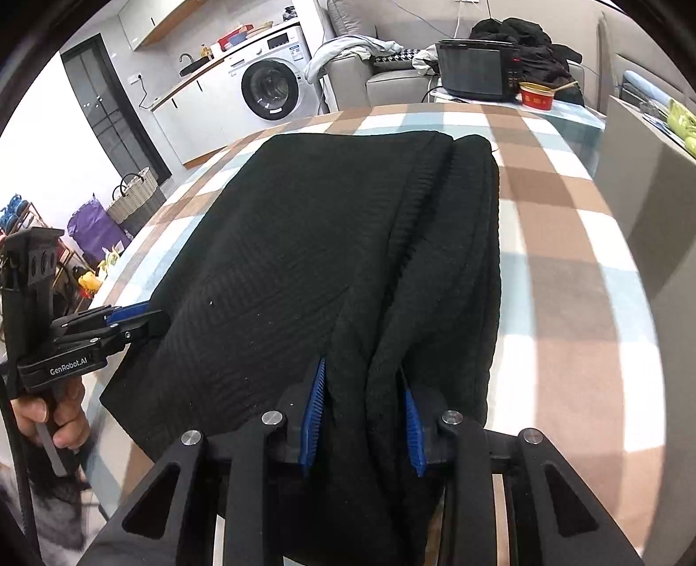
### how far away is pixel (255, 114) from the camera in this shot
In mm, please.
Approximately 1803 millimetres.

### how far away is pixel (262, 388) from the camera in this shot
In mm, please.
Approximately 129 millimetres.

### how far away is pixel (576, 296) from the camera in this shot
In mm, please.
Approximately 120 millimetres.

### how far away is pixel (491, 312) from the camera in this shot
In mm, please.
Approximately 125 millimetres.

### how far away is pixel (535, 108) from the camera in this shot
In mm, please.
Approximately 580 millimetres.

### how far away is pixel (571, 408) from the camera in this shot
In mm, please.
Approximately 86 millimetres.

